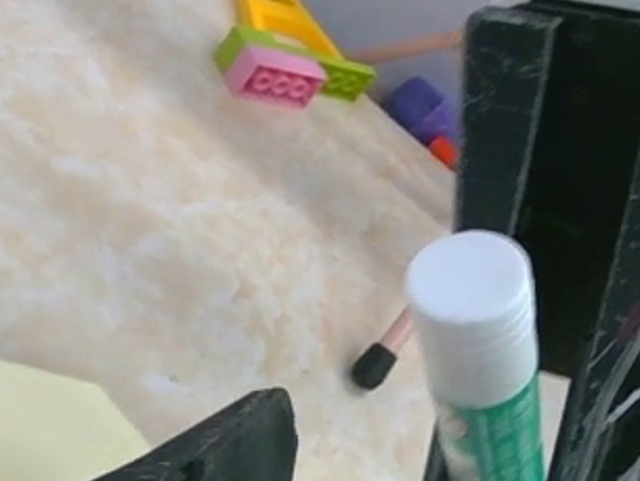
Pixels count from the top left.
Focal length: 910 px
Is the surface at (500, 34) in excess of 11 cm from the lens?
Yep
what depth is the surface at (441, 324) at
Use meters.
0.137 m
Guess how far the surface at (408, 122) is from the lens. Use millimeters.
797 mm
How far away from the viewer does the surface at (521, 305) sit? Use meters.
0.138 m
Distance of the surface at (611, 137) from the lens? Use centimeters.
21.0 cm
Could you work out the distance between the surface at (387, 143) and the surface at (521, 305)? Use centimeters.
61.4 cm
